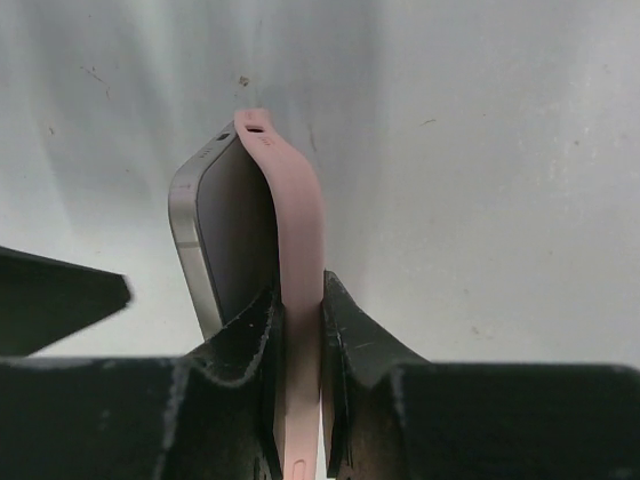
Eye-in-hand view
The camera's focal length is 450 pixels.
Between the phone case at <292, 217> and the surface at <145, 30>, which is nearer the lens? the phone case at <292, 217>
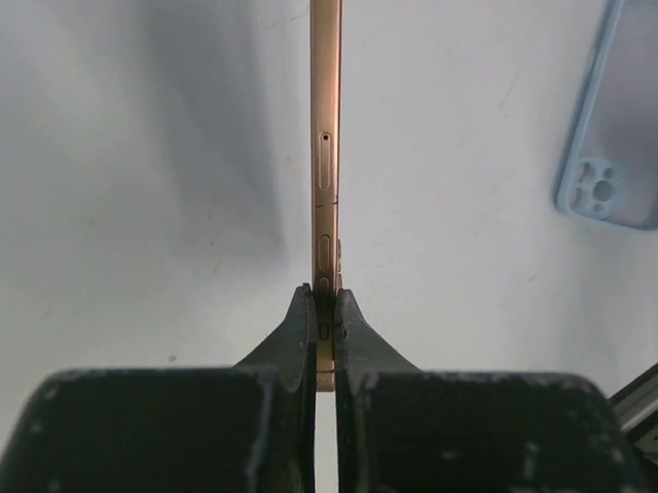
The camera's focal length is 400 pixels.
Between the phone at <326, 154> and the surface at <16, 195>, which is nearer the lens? the phone at <326, 154>
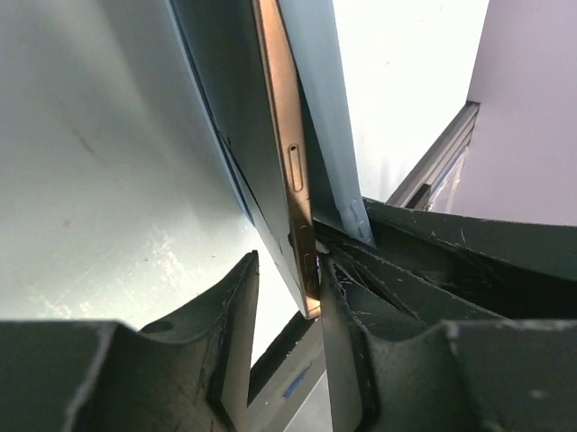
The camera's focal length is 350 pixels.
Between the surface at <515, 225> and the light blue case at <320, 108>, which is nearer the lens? the light blue case at <320, 108>
